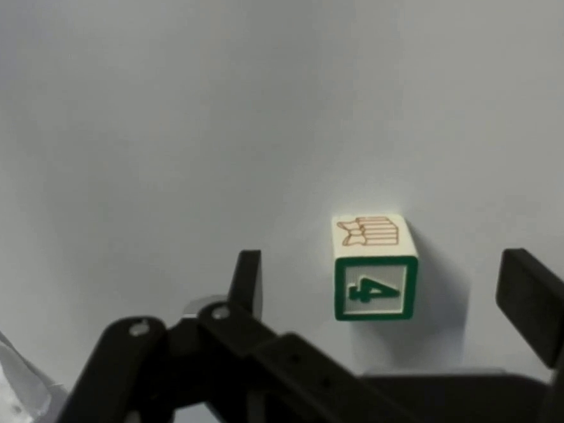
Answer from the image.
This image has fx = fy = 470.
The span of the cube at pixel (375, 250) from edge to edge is three centimetres.
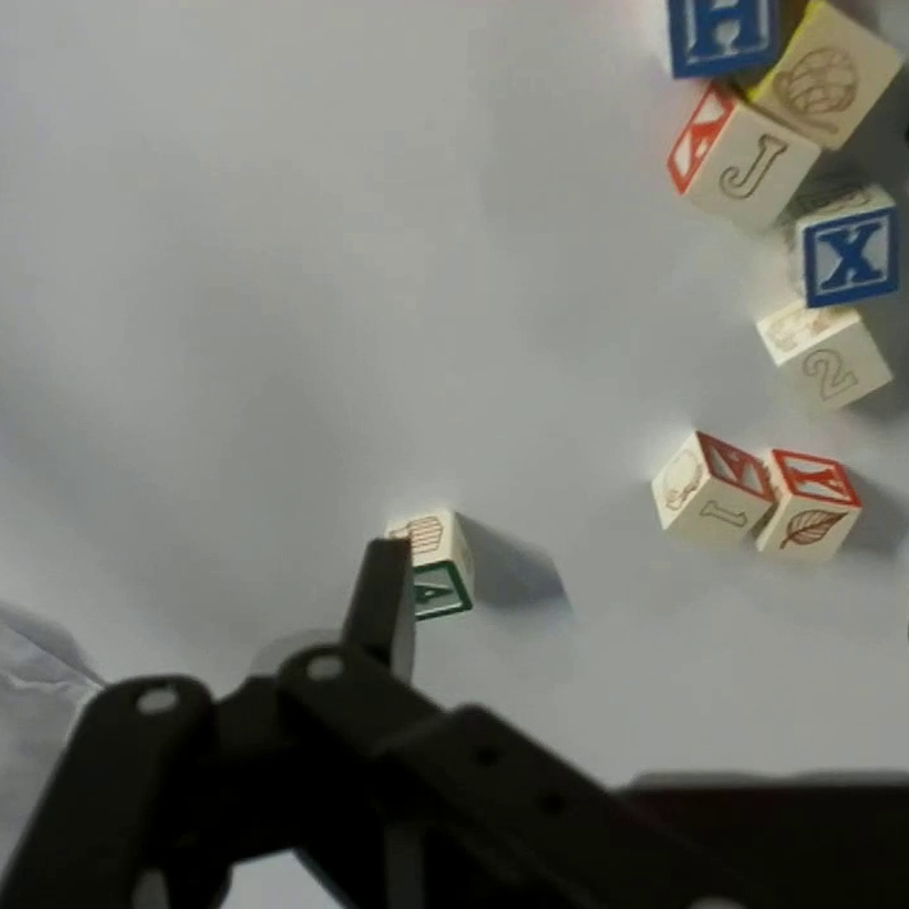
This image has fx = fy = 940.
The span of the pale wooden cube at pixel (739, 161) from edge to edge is four centimetres.
